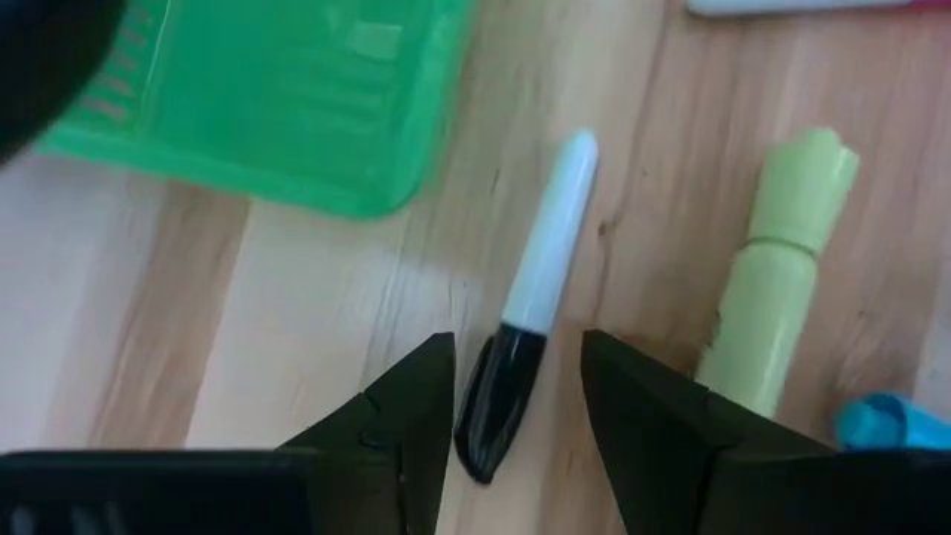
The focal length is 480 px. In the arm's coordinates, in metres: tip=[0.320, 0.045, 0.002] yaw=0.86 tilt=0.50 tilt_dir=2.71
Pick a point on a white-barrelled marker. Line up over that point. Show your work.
White-barrelled marker: at (546, 253)
Going straight down, the gripper lands at: (524, 355)
Error right in the image ≈ 0.005 m
Error up in the image ≈ 0.024 m
Image right, in the arm's axes = (cos(yaw), sin(yaw)) = (cos(0.86), sin(0.86)) = (0.652, 0.758)
Image up, in the arm's axes = (-sin(yaw), cos(yaw)) = (-0.758, 0.652)
Move = error right · image right + error up · image up = 0.005 · (0.652, 0.758) + 0.024 · (-0.758, 0.652) = (-0.015, 0.019) m
Target = tip + move = (0.320, 0.045) + (-0.015, 0.019) = (0.305, 0.064) m
Length of the move = √((-0.015)² + 0.019²) = 0.024 m
Lined up already (within 0.02 m)? 0.024 ≥ 0.02, so no
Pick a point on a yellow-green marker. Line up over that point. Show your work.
Yellow-green marker: at (773, 268)
Going straight down, the gripper lands at: (524, 355)
Error right in the image ≈ 0.055 m
Error up in the image ≈ 0.018 m
Image right, in the arm's axes = (cos(yaw), sin(yaw)) = (cos(0.86), sin(0.86)) = (0.652, 0.758)
Image up, in the arm's axes = (-sin(yaw), cos(yaw)) = (-0.758, 0.652)
Move = error right · image right + error up · image up = 0.055 · (0.652, 0.758) + 0.018 · (-0.758, 0.652) = (0.022, 0.053) m
Target = tip + move = (0.320, 0.045) + (0.022, 0.053) = (0.342, 0.098) m
Length of the move = √(0.022² + 0.053²) = 0.057 m
Lined up already (within 0.02 m)? 0.057 ≥ 0.02, so no
